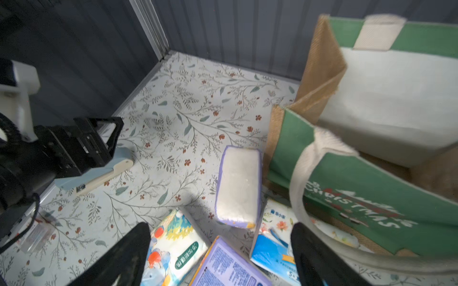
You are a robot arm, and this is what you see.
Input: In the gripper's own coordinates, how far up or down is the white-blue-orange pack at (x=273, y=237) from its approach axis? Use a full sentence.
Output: For the arm to point straight at the white-blue-orange pack at (x=273, y=237), its up/down shift in gripper coordinates is 14.3 cm down.
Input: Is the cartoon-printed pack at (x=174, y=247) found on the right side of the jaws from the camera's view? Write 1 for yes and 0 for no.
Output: 0
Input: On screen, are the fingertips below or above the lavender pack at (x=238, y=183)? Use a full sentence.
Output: In the frame, the fingertips are below the lavender pack at (x=238, y=183).
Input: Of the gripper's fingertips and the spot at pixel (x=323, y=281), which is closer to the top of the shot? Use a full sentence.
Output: The gripper's fingertips are nearer the top of the shot than the spot at pixel (x=323, y=281).
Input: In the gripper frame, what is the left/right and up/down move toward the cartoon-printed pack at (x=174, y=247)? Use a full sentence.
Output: To center the cartoon-printed pack at (x=174, y=247) on the tool axis, the gripper moves 8.1 cm to the left and 17.7 cm down.
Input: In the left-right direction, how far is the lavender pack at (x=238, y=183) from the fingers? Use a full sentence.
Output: The lateral offset of the lavender pack at (x=238, y=183) from the gripper fingertips is 2.2 cm to the right.
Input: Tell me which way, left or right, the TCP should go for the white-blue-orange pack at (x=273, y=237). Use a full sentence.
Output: To center on the white-blue-orange pack at (x=273, y=237), the arm must translate right.
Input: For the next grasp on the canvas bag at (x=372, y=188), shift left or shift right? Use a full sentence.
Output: With respect to the fingers, the canvas bag at (x=372, y=188) is located on the right.
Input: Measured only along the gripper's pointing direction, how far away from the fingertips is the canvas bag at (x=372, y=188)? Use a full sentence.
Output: Moving straight along its axis, the tool tip reaches the level of the canvas bag at (x=372, y=188) after 4.9 cm.
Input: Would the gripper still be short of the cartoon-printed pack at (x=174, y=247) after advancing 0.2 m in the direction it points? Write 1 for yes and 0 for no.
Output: 0
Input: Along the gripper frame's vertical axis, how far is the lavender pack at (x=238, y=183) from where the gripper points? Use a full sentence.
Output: The TCP, moving up or down in the gripper's frame to center on the lavender pack at (x=238, y=183), needs to go 6.1 cm down.
